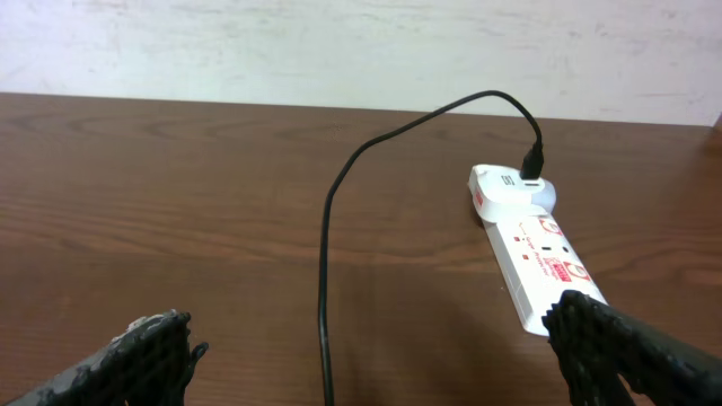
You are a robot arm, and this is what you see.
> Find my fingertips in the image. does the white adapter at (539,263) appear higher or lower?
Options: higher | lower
higher
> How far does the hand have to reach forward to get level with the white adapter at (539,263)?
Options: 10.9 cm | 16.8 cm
16.8 cm
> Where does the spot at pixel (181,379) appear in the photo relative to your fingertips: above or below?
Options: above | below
below
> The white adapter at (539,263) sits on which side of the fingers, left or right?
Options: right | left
right
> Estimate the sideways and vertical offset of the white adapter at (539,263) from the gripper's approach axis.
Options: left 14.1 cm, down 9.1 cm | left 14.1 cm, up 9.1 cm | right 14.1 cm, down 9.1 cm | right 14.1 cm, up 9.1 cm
right 14.1 cm, down 9.1 cm
